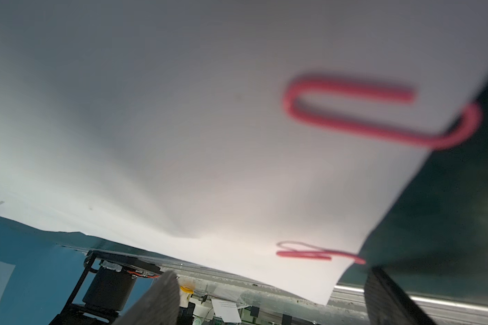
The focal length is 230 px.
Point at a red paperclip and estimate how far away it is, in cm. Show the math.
Pixel: (320, 254)
Opposite edges: (283, 248), (357, 255)
Span in pixels = sqrt((357 - 283)^2 + (255 - 248)^2) = 74 px
True span ≈ 2.9 cm
Depth = focal length * true span / span in pixels = 230 * 2.9 / 74 = 9.0 cm
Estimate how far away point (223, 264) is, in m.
0.16
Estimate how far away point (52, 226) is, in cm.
21.2
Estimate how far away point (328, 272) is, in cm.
10.7
